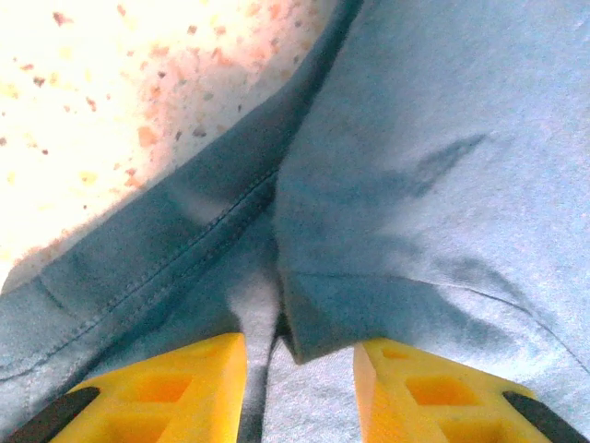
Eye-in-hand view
Determine if the cloth @ (433, 148) is positioned left of the end effector. Return a boolean. If it isn't there, say "null".
False

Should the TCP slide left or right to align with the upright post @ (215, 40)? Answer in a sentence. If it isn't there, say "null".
null

